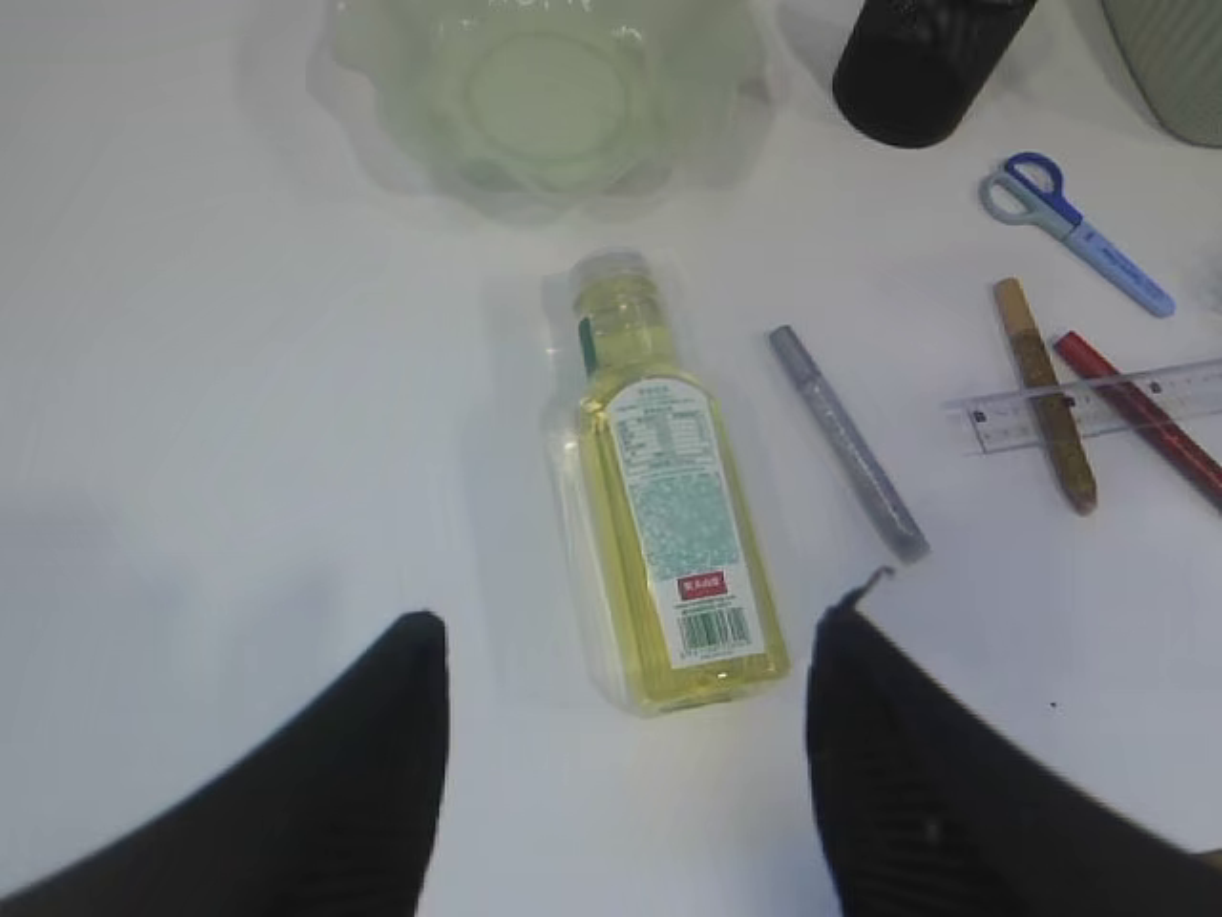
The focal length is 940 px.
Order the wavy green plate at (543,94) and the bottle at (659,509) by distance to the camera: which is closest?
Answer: the bottle
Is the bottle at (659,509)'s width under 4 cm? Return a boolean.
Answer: false
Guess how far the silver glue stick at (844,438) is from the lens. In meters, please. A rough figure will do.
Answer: 0.45 m
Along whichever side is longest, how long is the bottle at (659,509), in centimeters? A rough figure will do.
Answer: 20 cm
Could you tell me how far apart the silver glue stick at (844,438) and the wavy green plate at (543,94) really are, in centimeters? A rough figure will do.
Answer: 26 cm
